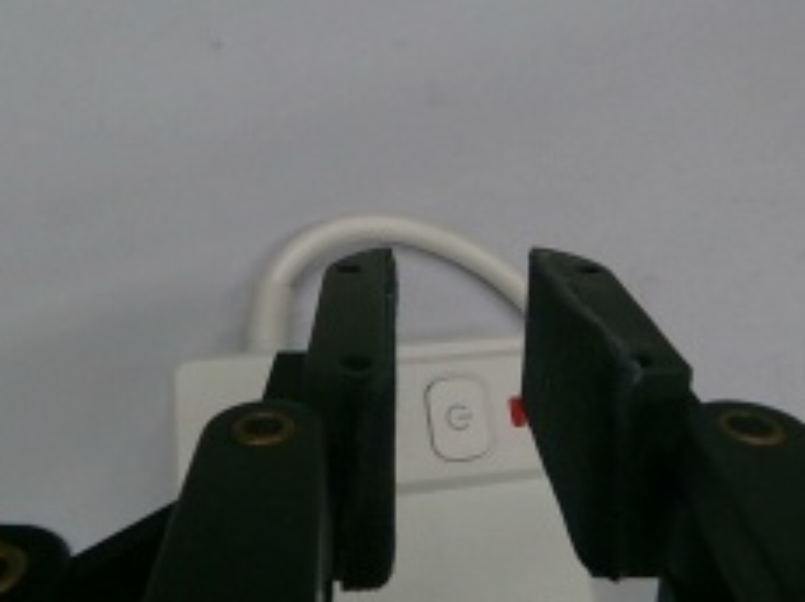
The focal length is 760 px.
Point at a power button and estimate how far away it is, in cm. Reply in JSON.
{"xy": [456, 407], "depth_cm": 16.5}
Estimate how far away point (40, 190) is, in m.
0.192
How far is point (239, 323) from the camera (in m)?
0.191
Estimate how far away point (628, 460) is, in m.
0.082
